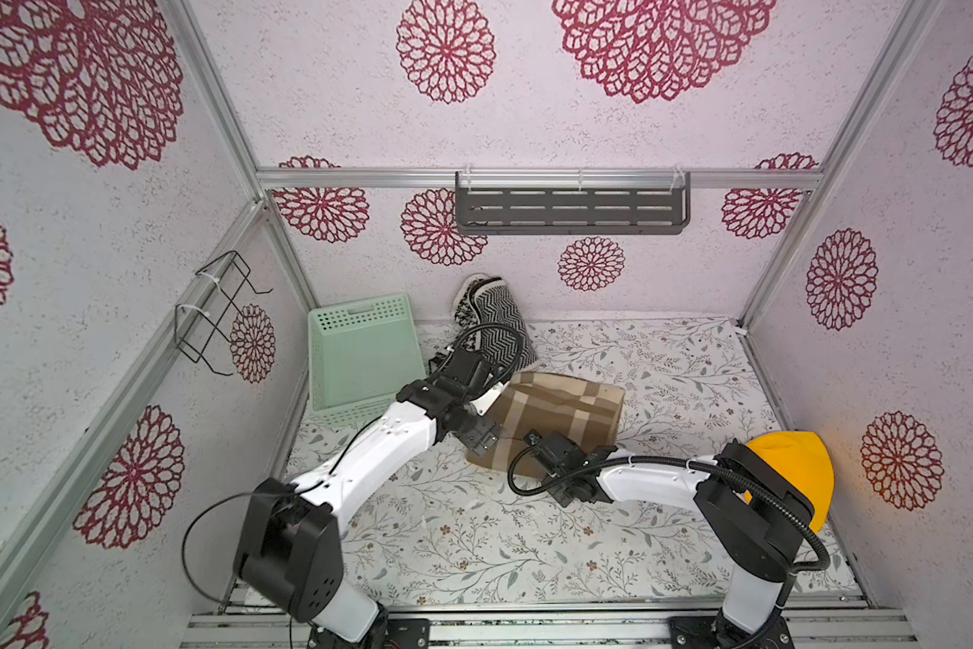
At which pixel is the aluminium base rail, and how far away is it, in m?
(215, 647), 0.768 m
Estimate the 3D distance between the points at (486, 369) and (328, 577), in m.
0.346
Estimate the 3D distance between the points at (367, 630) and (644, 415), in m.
0.710
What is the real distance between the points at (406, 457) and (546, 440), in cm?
25.5
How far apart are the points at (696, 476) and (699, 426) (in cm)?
55.2
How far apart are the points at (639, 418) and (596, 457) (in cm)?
39.0
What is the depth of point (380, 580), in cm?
82.2
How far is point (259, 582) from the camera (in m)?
0.450
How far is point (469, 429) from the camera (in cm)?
74.1
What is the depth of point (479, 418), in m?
0.781
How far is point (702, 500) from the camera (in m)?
0.493
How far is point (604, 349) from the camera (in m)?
1.188
